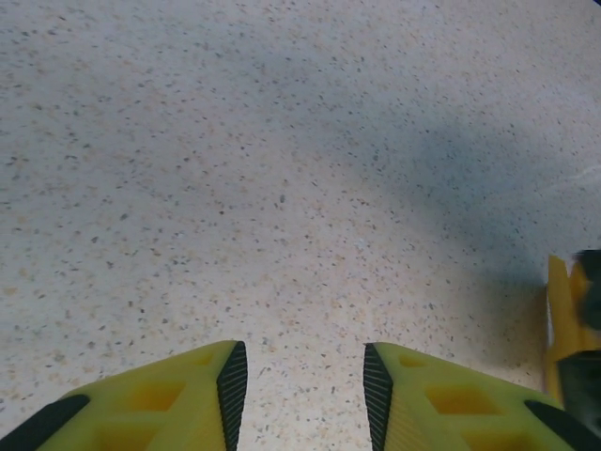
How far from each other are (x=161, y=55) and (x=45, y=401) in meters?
0.202

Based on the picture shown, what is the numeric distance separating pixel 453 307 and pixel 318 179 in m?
0.142

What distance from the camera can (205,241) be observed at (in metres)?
0.216

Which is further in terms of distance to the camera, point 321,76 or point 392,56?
point 392,56

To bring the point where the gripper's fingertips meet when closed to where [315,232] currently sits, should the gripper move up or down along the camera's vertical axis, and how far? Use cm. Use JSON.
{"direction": "up", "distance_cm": 2.9}

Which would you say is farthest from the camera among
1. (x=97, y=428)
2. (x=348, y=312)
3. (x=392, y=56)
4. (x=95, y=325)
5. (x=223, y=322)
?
(x=392, y=56)

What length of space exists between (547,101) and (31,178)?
46.2 cm

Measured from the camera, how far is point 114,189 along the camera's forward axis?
202 millimetres

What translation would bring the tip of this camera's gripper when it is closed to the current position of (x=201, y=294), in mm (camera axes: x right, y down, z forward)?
(-58, 5, 116)

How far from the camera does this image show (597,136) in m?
0.410

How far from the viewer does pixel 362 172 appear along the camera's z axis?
10.66 inches

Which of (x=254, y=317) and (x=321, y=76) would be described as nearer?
(x=254, y=317)

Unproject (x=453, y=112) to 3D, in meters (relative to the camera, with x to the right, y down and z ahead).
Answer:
(0.136, -0.100, 0.324)

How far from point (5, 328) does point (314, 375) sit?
163 millimetres

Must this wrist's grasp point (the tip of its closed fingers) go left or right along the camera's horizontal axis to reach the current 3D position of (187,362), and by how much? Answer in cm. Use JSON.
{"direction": "left", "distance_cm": 2.5}

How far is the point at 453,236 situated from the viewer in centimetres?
29.3

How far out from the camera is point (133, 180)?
20.7 cm

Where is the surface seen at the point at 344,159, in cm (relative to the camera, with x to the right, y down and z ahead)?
(3.2, -4.8, 26.7)

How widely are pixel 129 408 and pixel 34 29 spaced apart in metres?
0.232

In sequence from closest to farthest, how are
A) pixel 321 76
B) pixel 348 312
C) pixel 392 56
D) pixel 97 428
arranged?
1. pixel 97 428
2. pixel 348 312
3. pixel 321 76
4. pixel 392 56

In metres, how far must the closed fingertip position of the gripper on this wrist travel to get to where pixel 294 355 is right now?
0.137

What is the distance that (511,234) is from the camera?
32.0cm

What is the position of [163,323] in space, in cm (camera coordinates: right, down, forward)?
(-7.4, 5.4, 19.8)

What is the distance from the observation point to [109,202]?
0.200 metres

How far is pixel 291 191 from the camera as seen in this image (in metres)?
0.245

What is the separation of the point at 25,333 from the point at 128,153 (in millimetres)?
105

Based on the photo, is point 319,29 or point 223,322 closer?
point 223,322
